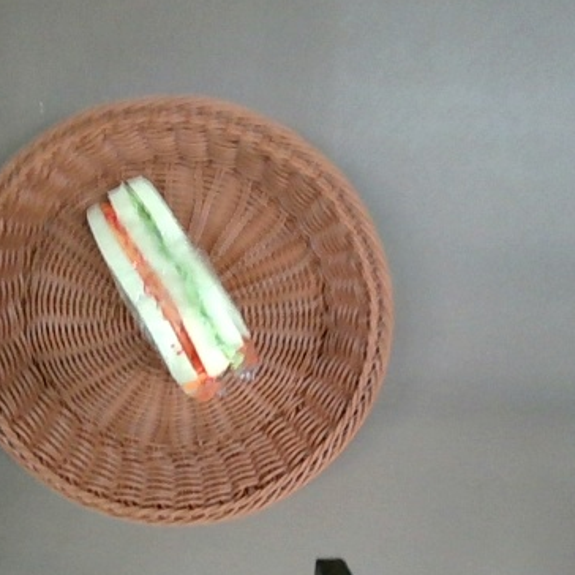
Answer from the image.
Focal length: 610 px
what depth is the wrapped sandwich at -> 33.5 cm.
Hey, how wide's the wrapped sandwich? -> 5.1 cm.
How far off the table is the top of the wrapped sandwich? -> 13.4 cm.
